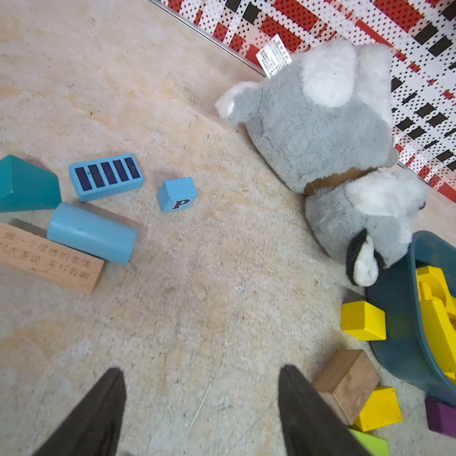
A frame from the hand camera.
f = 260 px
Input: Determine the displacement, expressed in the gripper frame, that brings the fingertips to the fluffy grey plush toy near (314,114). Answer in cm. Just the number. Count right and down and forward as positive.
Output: +11.2, -6.8, +21.5
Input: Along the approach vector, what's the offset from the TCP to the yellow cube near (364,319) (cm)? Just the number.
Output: 14.3
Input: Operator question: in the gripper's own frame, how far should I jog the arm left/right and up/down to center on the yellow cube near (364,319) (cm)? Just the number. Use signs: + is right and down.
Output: +17.0, +11.2
